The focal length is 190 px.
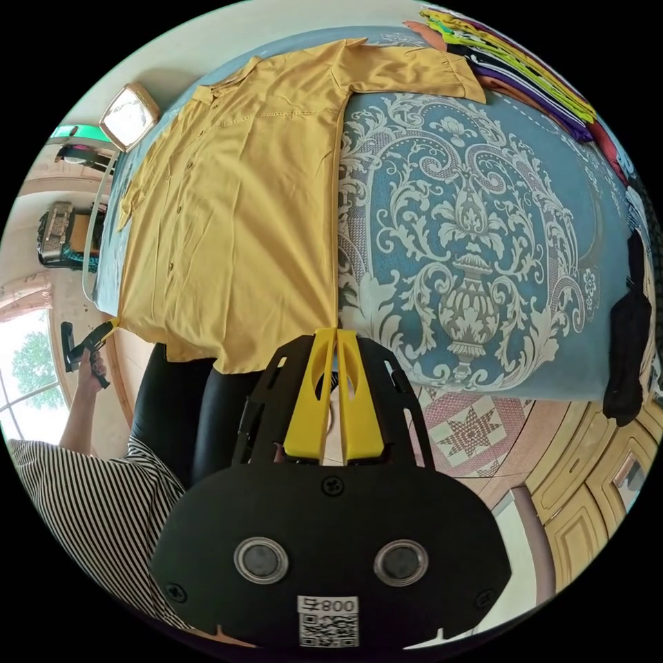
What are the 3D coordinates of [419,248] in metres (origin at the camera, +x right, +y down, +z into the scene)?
(0.095, -0.096, 0.187)

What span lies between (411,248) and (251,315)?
21.5cm

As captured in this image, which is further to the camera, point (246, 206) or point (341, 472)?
point (246, 206)

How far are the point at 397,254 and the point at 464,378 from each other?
0.545ft

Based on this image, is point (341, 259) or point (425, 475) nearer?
point (425, 475)

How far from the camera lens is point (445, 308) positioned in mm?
189

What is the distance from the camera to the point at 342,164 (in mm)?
192

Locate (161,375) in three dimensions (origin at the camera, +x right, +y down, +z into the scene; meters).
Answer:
(-0.369, 0.084, 0.312)

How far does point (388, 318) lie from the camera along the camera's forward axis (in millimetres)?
205

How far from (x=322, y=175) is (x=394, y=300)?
0.17m

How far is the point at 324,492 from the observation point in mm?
43

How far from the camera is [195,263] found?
26.7cm

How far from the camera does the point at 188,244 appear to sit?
0.885 feet

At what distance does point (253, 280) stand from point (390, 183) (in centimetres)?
21.2

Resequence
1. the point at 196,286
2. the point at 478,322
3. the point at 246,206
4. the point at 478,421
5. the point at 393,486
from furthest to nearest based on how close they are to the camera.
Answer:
the point at 478,421, the point at 196,286, the point at 246,206, the point at 478,322, the point at 393,486

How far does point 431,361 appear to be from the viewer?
0.20 meters

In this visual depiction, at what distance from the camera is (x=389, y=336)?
20.7 centimetres

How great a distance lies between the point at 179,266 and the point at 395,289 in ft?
1.24

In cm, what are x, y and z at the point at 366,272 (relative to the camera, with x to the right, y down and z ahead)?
(3.6, -7.1, 20.5)

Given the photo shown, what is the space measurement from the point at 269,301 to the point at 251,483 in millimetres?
216

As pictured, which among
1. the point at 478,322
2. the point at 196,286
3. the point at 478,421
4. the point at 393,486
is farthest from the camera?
the point at 478,421

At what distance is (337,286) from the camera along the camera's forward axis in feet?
0.67

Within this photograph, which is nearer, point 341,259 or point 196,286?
point 341,259
